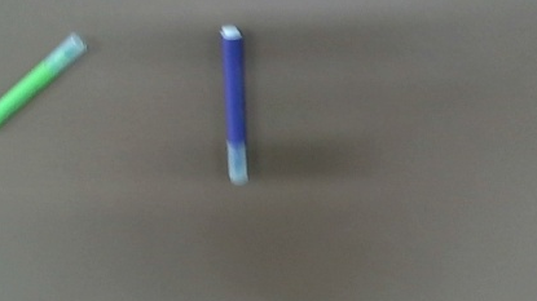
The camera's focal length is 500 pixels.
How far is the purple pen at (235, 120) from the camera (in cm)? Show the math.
Real size: about 13.4 cm
Endpoints: (231, 26), (239, 183)
Size in the image = sqrt((239 - 231)^2 + (183 - 26)^2) = 157 px
Depth = focal length * real size / size in the image = 500 * 13.4 / 157 = 42.7 cm
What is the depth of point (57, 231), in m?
0.474
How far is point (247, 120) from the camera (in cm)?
41.7
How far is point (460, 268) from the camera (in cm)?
45.9
